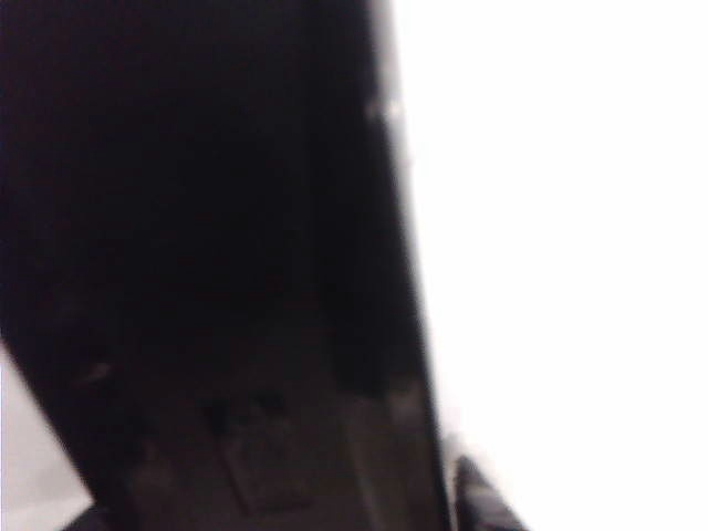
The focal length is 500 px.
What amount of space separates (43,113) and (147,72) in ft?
0.049

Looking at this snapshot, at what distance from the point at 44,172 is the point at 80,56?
0.054 ft

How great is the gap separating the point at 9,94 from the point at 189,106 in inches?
0.88

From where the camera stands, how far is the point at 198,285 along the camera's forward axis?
0.073m

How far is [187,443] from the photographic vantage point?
0.082 m

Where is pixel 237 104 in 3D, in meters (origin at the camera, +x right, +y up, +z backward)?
(-0.016, 0.021, -0.066)

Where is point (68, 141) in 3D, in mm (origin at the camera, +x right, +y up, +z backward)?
(-38, 16, -66)

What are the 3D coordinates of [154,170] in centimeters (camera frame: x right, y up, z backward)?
(-2.8, 1.2, -6.8)

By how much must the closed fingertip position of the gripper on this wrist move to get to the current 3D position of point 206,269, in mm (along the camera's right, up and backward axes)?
(-13, 36, 23)

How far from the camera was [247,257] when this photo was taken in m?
0.072

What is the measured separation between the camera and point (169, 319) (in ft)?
0.246

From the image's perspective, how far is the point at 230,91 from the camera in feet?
0.213

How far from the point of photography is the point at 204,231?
71mm

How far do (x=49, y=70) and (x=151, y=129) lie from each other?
1.3 centimetres

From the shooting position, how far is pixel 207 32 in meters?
0.062

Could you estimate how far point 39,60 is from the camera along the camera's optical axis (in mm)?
62

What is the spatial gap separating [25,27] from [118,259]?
31mm

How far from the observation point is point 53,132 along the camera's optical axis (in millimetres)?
66

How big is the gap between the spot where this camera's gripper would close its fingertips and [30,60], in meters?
0.078
